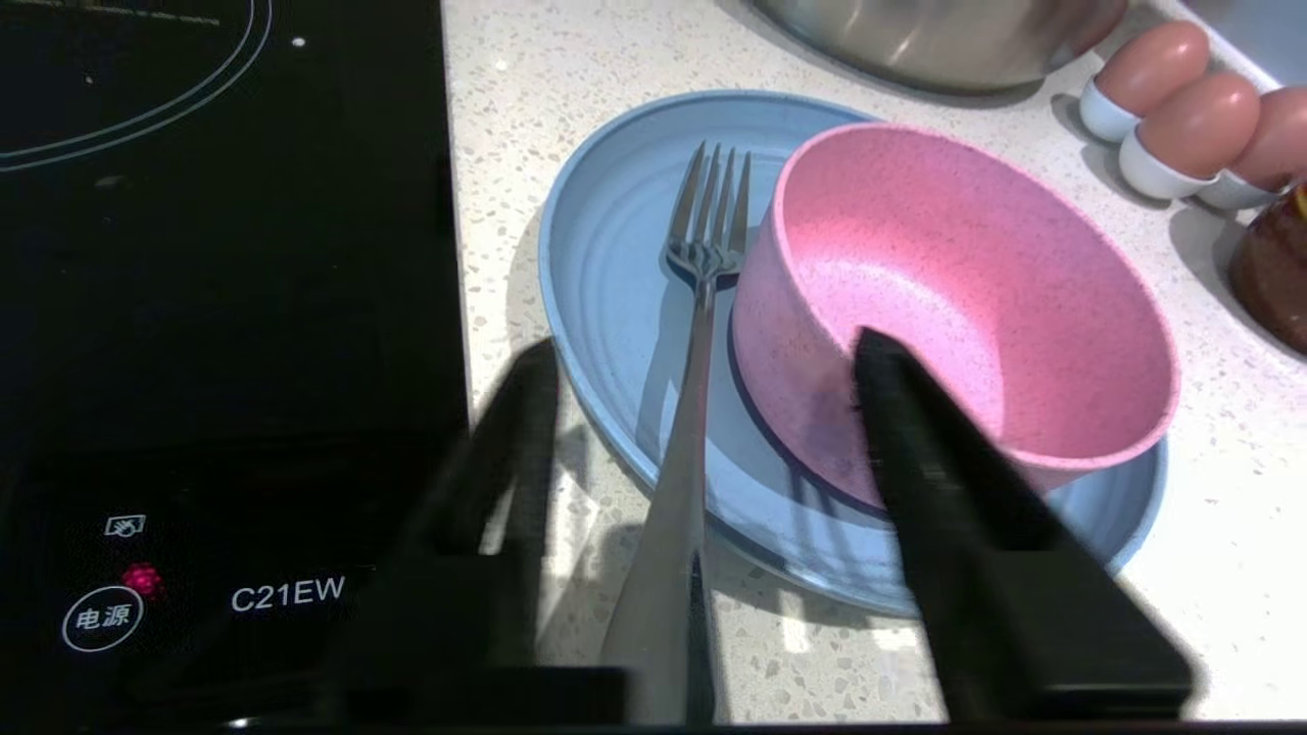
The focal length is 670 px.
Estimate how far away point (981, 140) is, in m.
0.354
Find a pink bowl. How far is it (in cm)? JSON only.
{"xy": [970, 296], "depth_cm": 24.3}
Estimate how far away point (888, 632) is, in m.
0.177
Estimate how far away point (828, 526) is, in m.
0.181
